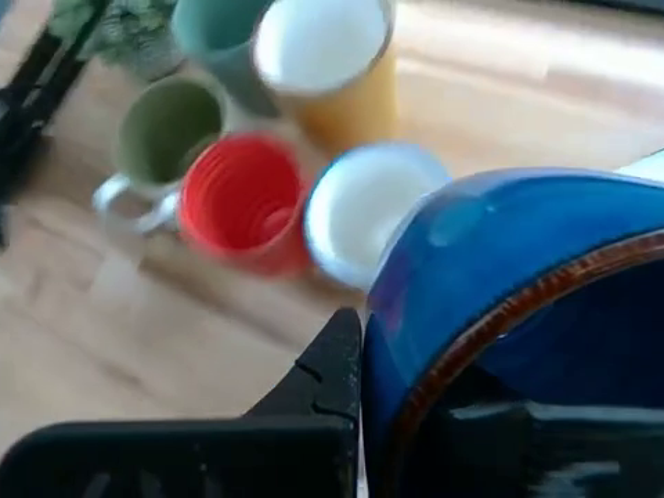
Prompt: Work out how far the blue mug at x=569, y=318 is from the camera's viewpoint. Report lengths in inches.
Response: Roughly 4.9 inches.

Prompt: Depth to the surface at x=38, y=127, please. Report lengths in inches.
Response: Roughly 21.2 inches.

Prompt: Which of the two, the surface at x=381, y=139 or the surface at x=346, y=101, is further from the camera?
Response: The surface at x=381, y=139.

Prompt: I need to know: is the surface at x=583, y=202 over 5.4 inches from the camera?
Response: No.

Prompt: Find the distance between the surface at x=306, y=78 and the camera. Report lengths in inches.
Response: Roughly 11.0 inches.

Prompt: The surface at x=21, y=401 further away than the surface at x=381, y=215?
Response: Yes.

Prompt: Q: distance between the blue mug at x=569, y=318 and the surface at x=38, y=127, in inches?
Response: Roughly 24.2 inches.

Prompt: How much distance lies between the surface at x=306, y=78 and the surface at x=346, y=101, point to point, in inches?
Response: Roughly 1.1 inches.

